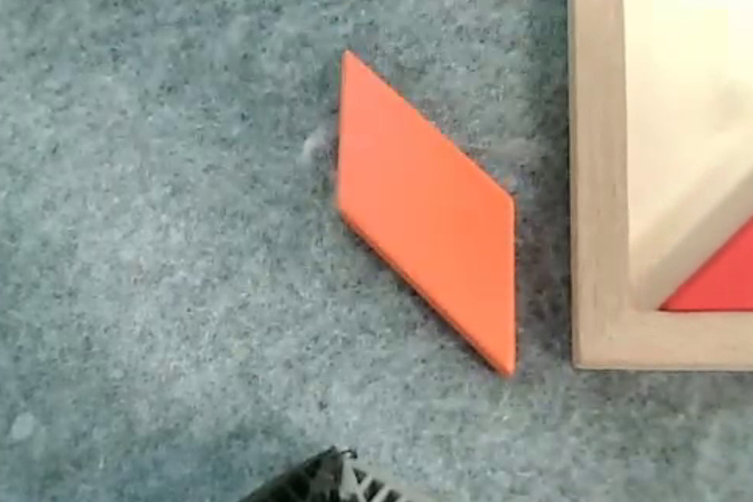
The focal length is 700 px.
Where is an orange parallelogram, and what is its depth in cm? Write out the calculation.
Position in the image: (431, 250)
Edges: (383, 258), (476, 164)
Apparent size = √((476 - 383)² + (258 - 164)²) = 132 px
Real size ≈ 2.6 cm
Depth = focal length × real size / apparent size = 700 × 2.6 / 132 = 13.8 cm
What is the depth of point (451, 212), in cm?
13.5
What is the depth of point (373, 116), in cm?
14.2
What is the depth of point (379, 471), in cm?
11.8
